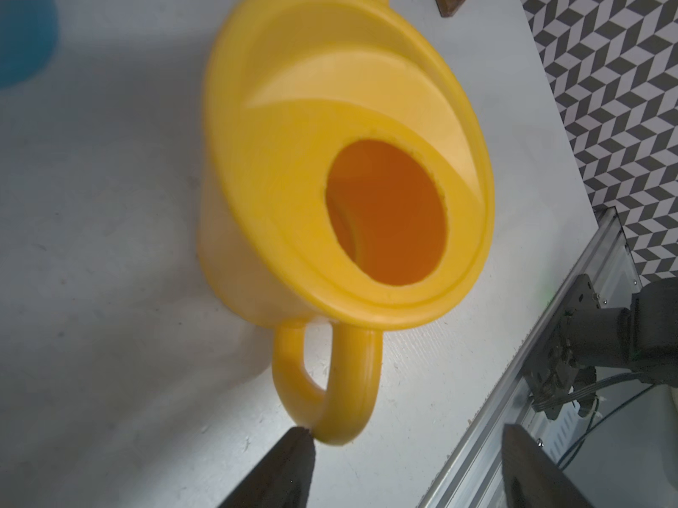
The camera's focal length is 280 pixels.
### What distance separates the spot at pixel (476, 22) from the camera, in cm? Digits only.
35.2

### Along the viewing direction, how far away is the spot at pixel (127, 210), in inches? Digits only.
6.1

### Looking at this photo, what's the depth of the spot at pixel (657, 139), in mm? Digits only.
387

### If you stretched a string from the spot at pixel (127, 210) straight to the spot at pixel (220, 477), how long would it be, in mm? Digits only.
134

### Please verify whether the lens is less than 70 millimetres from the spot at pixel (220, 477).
No.

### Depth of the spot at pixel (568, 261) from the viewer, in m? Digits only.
0.373

